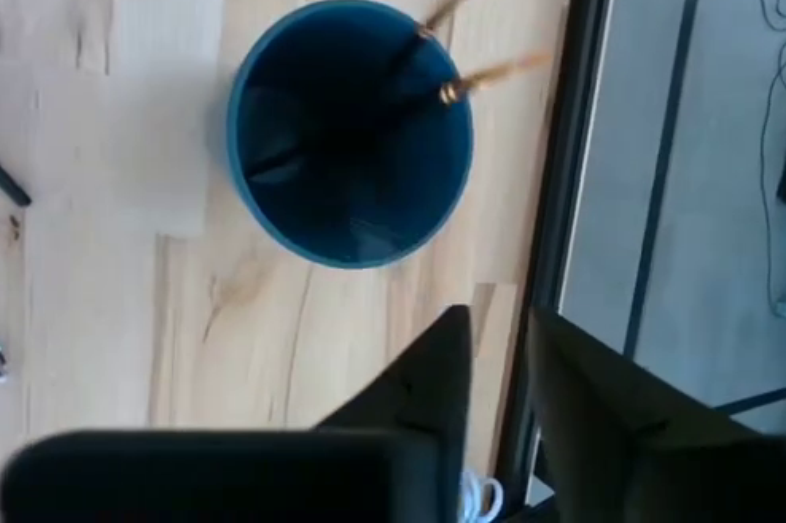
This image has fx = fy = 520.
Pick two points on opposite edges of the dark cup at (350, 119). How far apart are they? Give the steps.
True size ≈ 8.3 cm
Edges: (350, 0), (350, 267)
Size in the image = 267 - 0 = 267 px
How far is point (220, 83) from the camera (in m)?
0.252
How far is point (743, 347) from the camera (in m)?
2.485
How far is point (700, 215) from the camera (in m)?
2.065
